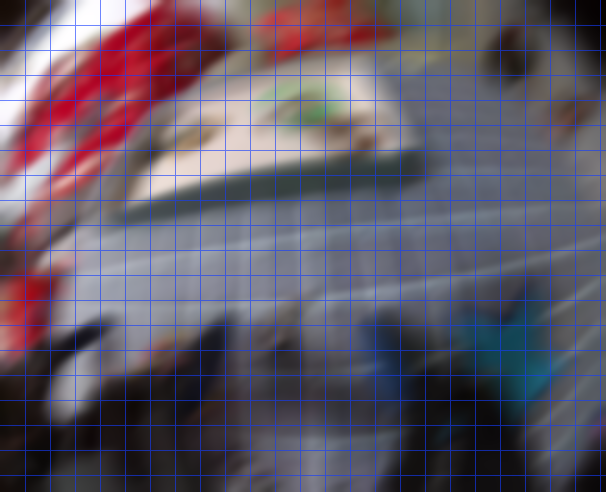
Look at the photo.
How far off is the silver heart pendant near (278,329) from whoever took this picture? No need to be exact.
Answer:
Roughly 13 cm from the viewpoint.
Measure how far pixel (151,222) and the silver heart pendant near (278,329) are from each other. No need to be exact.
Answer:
They're about 16 cm apart.
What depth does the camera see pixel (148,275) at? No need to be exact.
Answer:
I'd say 17 cm.
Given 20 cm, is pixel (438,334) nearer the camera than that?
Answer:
Yes.
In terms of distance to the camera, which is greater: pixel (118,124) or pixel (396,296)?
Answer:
Pixel (118,124) is further away.
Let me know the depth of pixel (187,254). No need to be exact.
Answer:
I'd estimate 17 cm.
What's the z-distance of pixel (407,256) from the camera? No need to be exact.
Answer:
Approximately 13 cm.
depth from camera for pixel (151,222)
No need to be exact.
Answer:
Its depth is about 19 cm.
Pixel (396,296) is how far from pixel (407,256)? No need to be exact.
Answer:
About 3 cm, straight-line.
